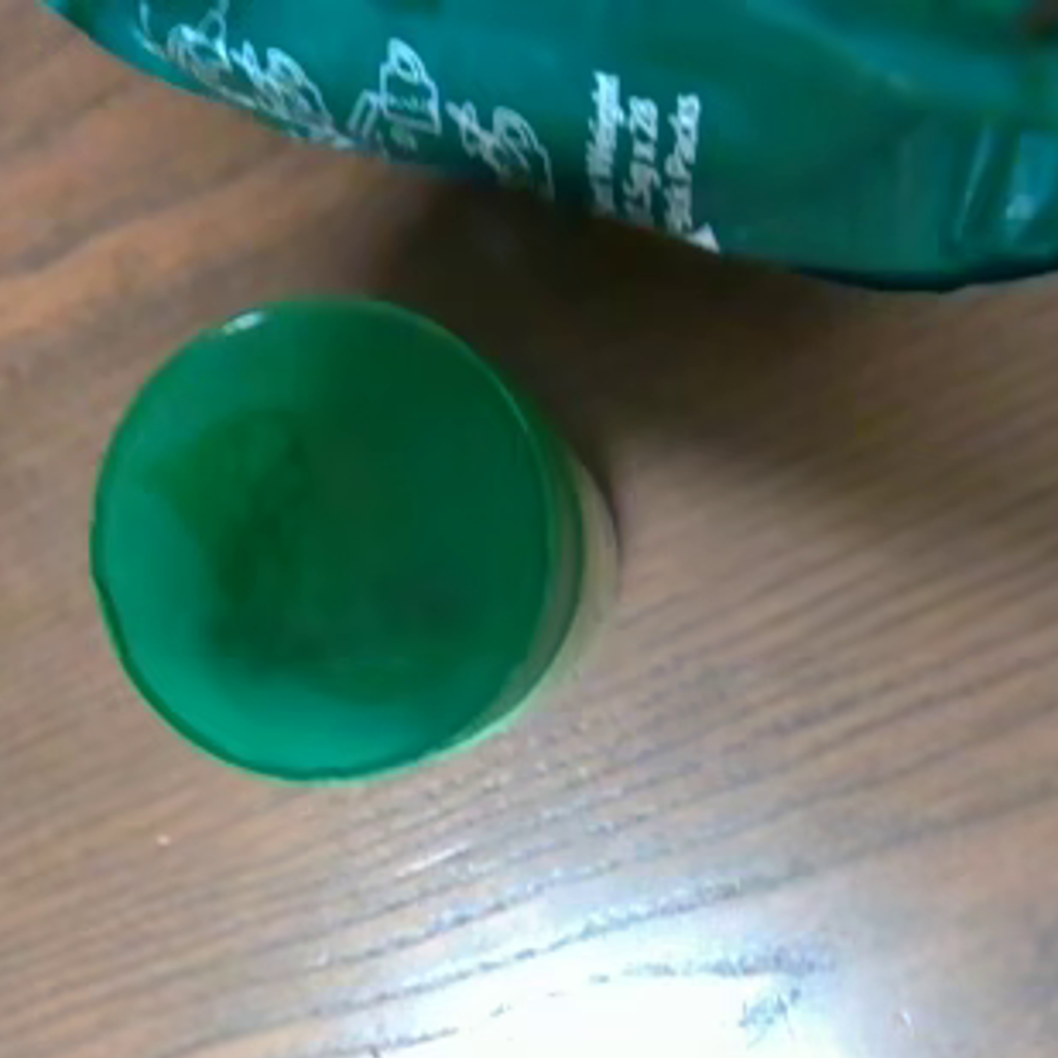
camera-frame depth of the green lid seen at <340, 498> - 6 inches
